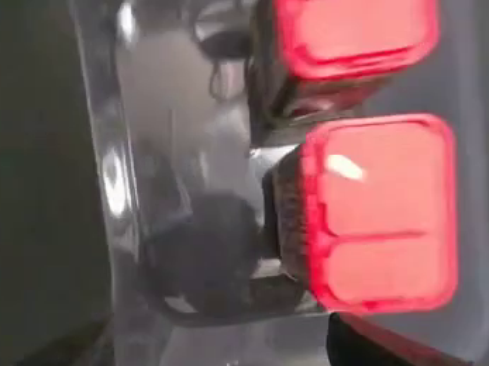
Query: Quick one: is the red boxy tin near (365,180) leftward of the tool tip?
Result: No
Query: By how much should the gripper move forward to bring its tips level with the red boxy tin near (365,180) (cm)? Roughly is fine.
Result: About 5 cm.
